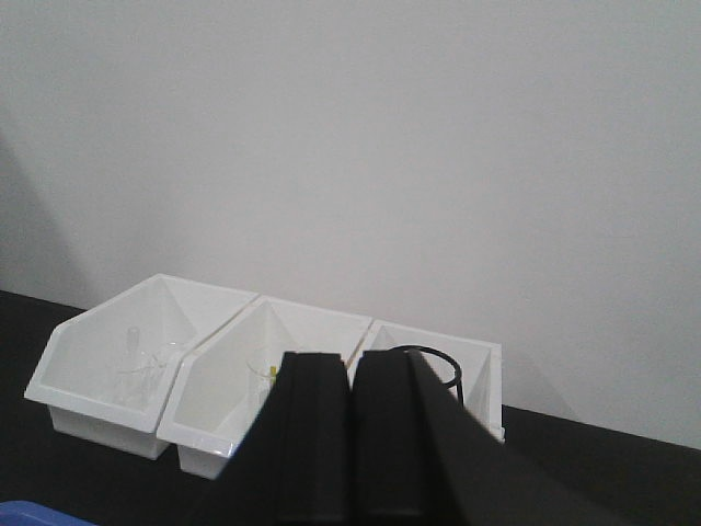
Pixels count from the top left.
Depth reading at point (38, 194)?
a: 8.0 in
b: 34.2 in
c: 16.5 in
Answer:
b
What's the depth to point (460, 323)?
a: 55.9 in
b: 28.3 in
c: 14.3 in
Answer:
b
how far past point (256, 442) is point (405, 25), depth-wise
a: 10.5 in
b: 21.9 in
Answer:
b
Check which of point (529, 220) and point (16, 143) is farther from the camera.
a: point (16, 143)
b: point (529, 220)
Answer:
a
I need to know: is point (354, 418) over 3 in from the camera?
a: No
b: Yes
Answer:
b
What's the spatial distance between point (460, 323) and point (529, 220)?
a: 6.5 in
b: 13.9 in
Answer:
a
